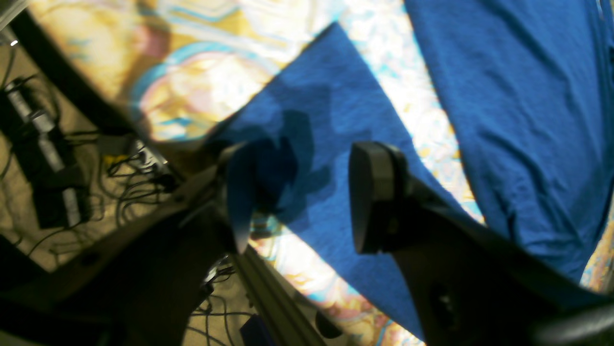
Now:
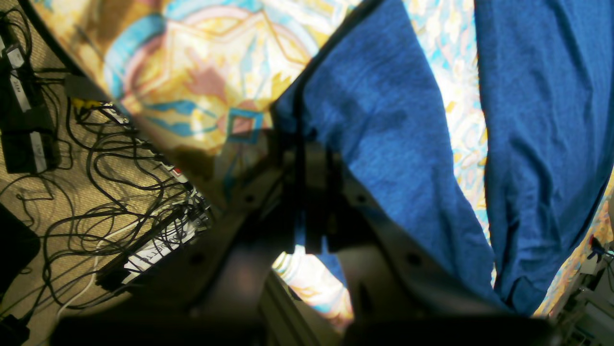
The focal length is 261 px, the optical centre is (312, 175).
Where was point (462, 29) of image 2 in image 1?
[404, 46]
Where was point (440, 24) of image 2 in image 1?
[382, 45]
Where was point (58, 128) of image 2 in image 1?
[90, 183]
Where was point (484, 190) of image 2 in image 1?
[467, 181]
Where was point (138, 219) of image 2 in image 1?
hidden
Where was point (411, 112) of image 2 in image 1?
[369, 114]
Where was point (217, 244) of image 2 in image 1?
on the gripper
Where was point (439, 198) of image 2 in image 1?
hidden
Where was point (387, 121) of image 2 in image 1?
[349, 123]
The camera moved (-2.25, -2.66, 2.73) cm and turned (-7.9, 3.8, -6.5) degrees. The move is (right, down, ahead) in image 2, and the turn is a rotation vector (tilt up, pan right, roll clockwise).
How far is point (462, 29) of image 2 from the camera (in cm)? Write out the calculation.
Same point in image 1: (404, 46)
Lens distortion: small
With the camera's turn undone = (404, 46) rotated by (7.9, -3.8, 6.5) degrees = (408, 13)
Parallax in x = 408 - 462 = -54 px
Pixels from centre = 408 - 312 = 96 px
Depth = (focal length * move right - pixels from centre * move ahead) / parallax = (261 * (-2.25) - 96 * 2.73) / (-54) = (-587.25 - 262.08) / (-54) = -849.33 / (-54) = 15.7 cm
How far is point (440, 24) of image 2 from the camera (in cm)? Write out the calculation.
Same point in image 1: (382, 45)
Lens distortion: small
With the camera's turn undone = (382, 45) rotated by (7.9, -3.8, 6.5) degrees = (386, 8)
Parallax in x = 386 - 440 = -54 px
Pixels from centre = 386 - 312 = 74 px
Depth = (focal length * move right - pixels from centre * move ahead) / parallax = (261 * (-2.25) - 74 * 2.73) / (-54) = (-587.25 - 202.02) / (-54) = -789.27 / (-54) = 14.6 cm
